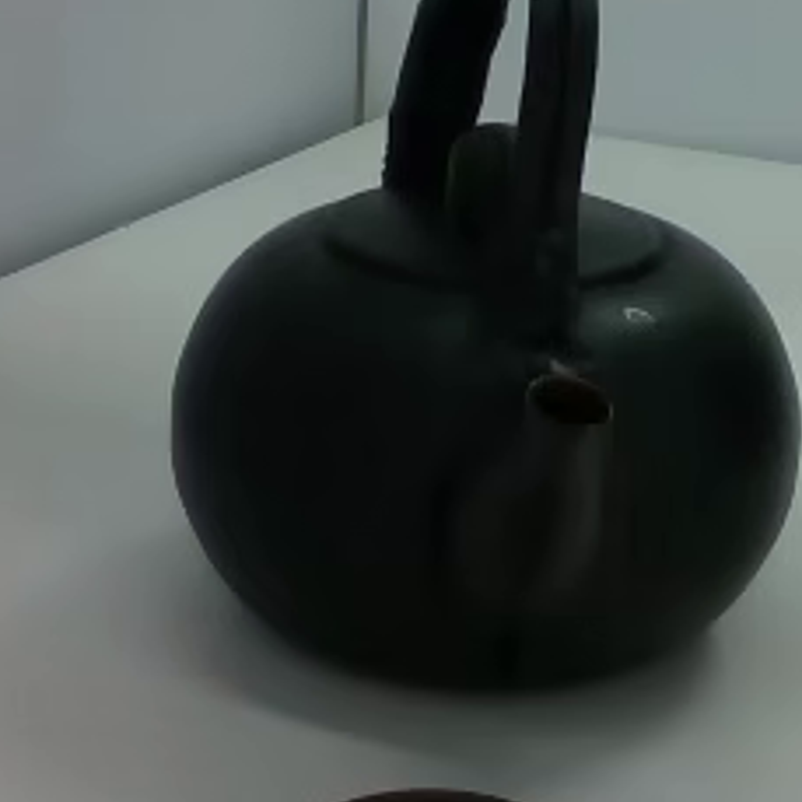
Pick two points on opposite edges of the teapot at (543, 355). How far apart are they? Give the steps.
Real size ≈ 11.2 cm
Endpoints: (330, 208), (782, 521)
Size in the image = √((782 − 330)² + (521 − 208)²) = 550 px
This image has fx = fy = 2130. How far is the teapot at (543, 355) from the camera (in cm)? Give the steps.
Distance from the camera = focal length × real size ÷ size in the image = 2130 × 11.2 ÷ 550 = 43.4 cm
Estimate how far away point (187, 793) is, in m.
0.396
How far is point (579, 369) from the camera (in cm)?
40.5
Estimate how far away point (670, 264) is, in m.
0.429
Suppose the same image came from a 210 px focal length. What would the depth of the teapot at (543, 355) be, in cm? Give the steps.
Distance from the camera = focal length × real size ÷ size in the image = 210 × 11.2 ÷ 550 = 4.3 cm
